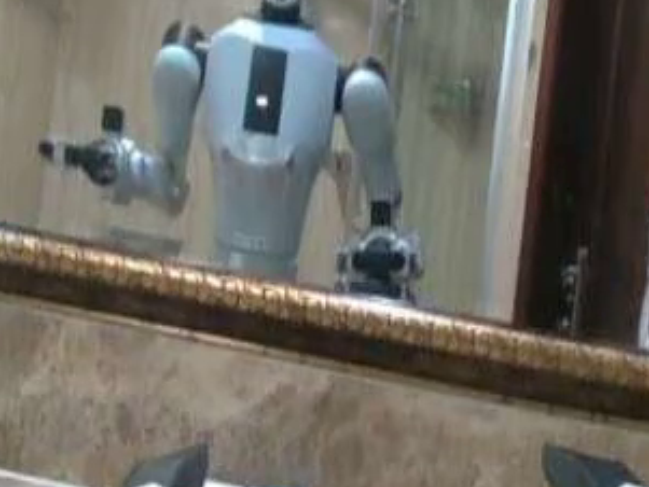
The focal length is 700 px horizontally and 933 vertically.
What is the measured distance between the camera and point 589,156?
1.702 meters

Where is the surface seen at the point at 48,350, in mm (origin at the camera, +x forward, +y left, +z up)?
(682, 265, -77)

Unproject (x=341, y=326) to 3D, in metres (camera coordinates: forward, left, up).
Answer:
(0.650, -0.016, -0.057)

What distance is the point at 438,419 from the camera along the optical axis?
25.80 inches

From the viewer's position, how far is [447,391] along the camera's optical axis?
655mm

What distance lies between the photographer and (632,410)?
640 millimetres

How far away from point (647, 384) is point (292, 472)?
0.332m

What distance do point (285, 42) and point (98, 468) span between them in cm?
94.6

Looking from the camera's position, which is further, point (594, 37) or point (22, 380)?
point (594, 37)

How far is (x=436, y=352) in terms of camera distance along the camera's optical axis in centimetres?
64.5

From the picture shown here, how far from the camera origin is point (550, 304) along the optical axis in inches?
67.45

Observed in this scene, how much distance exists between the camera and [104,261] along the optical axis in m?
0.659

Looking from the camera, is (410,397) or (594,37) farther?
(594,37)

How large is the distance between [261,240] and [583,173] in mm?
806

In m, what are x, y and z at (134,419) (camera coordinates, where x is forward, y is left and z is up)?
(0.676, 0.181, -0.126)

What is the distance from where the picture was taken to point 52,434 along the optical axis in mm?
682

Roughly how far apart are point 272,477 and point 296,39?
0.953 metres

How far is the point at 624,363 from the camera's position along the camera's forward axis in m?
0.627

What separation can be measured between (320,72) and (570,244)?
70.8cm

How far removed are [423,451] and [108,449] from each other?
30.0 centimetres
